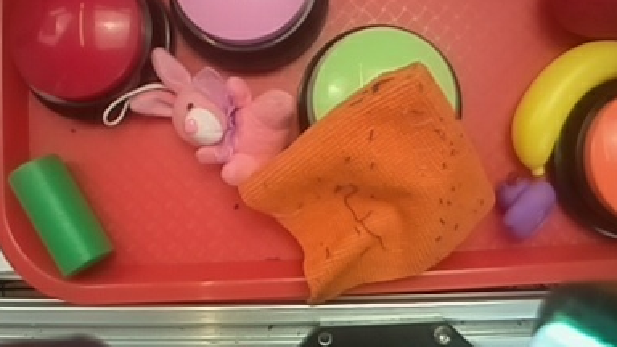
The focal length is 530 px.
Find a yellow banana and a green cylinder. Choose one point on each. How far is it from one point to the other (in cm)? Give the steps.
Yellow banana: pixel (567, 95), depth ≈ 26.6 cm
Green cylinder: pixel (61, 214), depth ≈ 26.9 cm
Offset in the image plane ≈ 26.6 cm
Depth offset = 26.9 - 26.6 = 0.3 cm
Straight-line distance = sqrt(offset in the image plane^2 + depth offset^2) = sqrt(26.6^2 + 0.3^2) = 26.6 cm
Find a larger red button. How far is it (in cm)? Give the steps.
Pixel: (77, 31)
Opposite edges: (16, 65), (147, 0)
Size in pixels = sqrt((147 - 16)^2 + (65 - 0)^2) = 146 px
Real size ≈ 7.6 cm
Distance from the camera = focal length * real size / size in pixels = 530 * 7.6 / 146 = 27.6 cm
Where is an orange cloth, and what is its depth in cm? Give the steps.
Pixel: (380, 180)
Opposite edges: (301, 245), (464, 130)
Size in pixels = sqrt((464 - 301)^2 + (245 - 130)^2) = 199 px
Real size ≈ 9.7 cm
Distance from the camera = focal length * real size / size in pixels = 530 * 9.7 / 199 = 25.8 cm
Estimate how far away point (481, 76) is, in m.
0.286
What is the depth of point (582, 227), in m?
0.284
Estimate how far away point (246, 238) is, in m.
0.292
